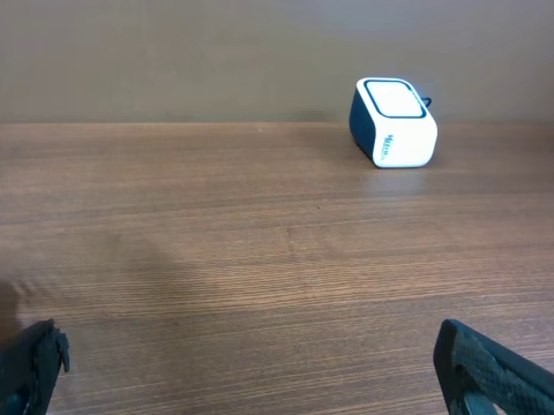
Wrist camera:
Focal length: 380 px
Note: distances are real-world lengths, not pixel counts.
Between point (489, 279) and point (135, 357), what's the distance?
They're about 0.313 meters apart.
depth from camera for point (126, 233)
The depth is 0.357 meters.
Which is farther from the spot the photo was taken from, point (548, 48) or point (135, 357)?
Farther: point (548, 48)
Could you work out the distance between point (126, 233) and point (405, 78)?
Best guess: 0.531 meters.
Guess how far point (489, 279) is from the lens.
0.356 meters from the camera.
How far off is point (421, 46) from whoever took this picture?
0.626 meters from the camera.
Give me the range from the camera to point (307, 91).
Depth: 0.629 meters.
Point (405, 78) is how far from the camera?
0.654 meters, roughly.
